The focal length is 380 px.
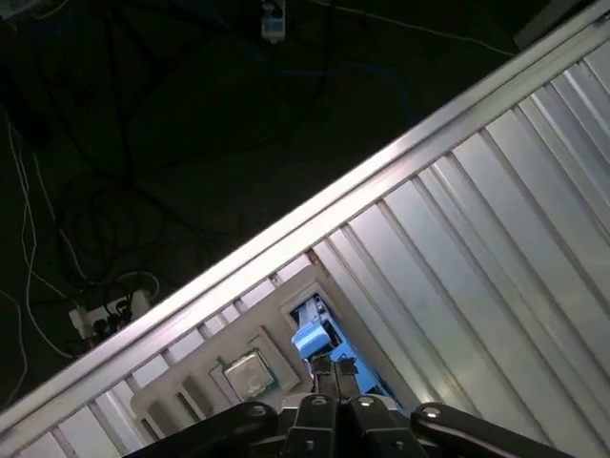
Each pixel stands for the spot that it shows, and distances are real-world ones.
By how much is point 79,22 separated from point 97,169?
1.499 feet

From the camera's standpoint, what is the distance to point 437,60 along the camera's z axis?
1.204 meters

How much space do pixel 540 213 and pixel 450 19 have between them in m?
1.118

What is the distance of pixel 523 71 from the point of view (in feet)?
1.164

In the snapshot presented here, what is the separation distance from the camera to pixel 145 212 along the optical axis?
1.145 meters

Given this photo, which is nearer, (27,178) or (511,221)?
(511,221)

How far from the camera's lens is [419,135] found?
349mm

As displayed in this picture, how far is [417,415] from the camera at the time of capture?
4.19 inches

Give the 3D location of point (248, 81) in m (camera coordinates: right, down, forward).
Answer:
(-0.175, -0.471, 1.165)

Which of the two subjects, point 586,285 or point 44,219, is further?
point 44,219

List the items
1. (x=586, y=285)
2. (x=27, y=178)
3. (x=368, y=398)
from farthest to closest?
(x=27, y=178) > (x=586, y=285) > (x=368, y=398)

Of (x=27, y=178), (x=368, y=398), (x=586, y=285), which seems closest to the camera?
(x=368, y=398)

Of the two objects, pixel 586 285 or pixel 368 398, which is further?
pixel 586 285

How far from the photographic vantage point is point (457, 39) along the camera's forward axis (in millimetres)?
1208

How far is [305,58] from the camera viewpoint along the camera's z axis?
1178 millimetres

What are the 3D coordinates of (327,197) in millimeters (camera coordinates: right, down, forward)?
(21, -33, 346)

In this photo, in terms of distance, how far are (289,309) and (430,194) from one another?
16.9 cm

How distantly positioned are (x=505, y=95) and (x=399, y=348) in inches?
10.12

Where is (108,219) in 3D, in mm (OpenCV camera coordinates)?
(-600, -42, 1143)

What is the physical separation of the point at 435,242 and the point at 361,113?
3.043ft

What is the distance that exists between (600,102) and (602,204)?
0.322 ft

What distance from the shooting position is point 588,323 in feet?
1.142

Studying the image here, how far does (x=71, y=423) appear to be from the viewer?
0.331 m
